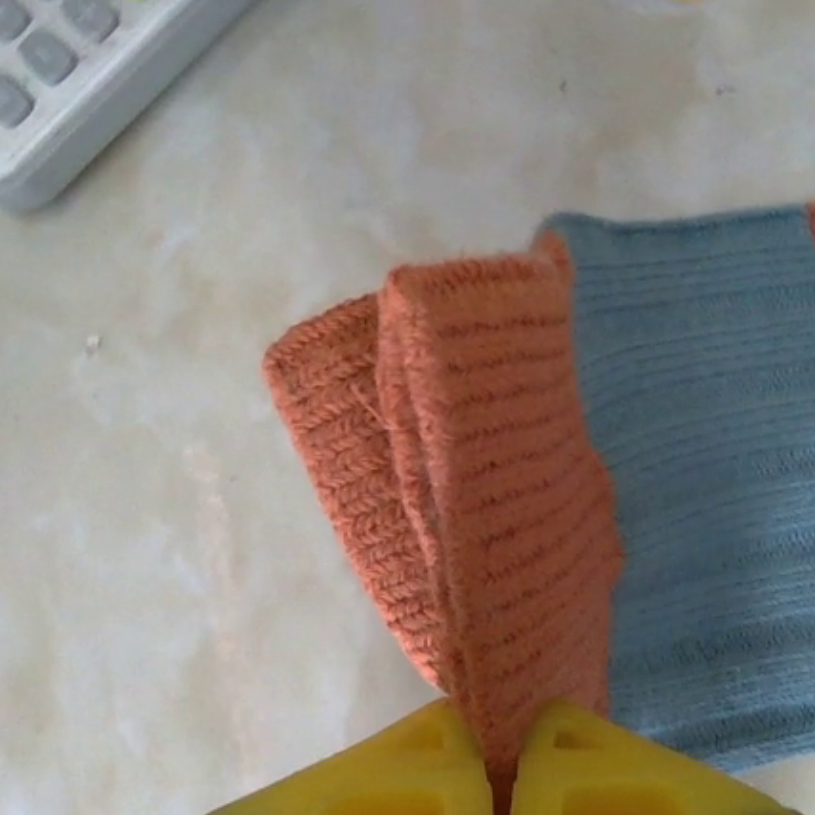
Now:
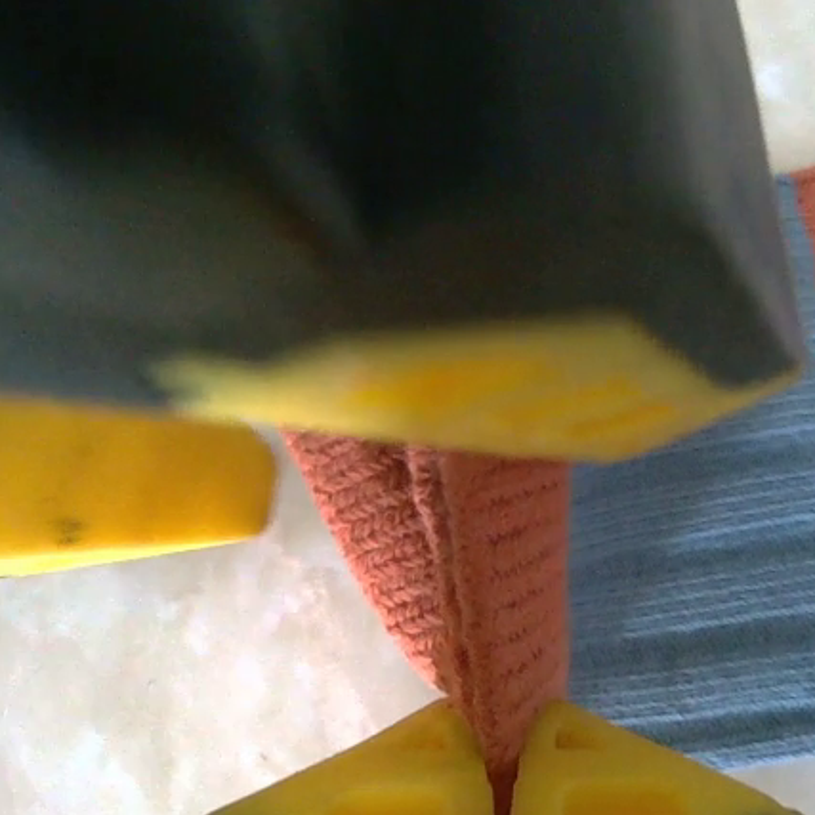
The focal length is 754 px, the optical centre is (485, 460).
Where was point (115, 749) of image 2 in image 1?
[183, 543]
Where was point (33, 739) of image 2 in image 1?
[91, 527]
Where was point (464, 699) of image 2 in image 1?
on the gripper
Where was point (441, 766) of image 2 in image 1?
on the gripper
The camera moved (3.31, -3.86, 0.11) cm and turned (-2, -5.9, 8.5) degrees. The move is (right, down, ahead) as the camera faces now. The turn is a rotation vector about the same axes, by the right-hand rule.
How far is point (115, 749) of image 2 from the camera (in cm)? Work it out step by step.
In image 1: (183, 543)
Lens distortion: small
Without the rotation = (183, 543) rotated by (2, 5.9, -8.5) degrees = (283, 551)
Parallax in y = 551 - 749 = -198 px
Pixels from centre = 551 - 460 = 91 px
Depth = (focal length · move down - pixels from centre · move ahead) / parallax = (754 · (-3.86) - 91 · 0.11) / (-198) = (-2910.44 - 10.01) / (-198) = -2920.45 / (-198) = 14.7 cm
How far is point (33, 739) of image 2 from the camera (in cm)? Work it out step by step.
In image 1: (91, 527)
Lens distortion: small
Without the rotation = (91, 527) rotated by (2, 5.9, -8.5) degrees = (197, 547)
Parallax in y = 547 - 739 = -192 px
Pixels from centre = 547 - 460 = 87 px
Depth = (focal length · move down - pixels from centre · move ahead) / parallax = (754 · (-3.86) - 87 · 0.11) / (-192) = (-2910.44 - 9.57) / (-192) = -2920.01 / (-192) = 15.2 cm
